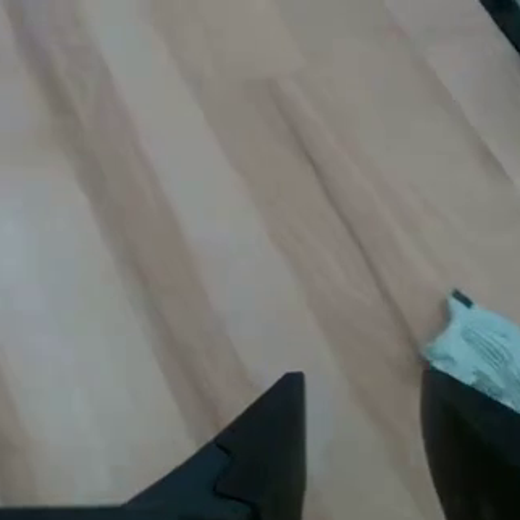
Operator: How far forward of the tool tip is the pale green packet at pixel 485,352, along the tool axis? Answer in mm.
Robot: Still 57 mm.
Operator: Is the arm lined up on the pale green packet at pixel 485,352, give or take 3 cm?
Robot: Nope
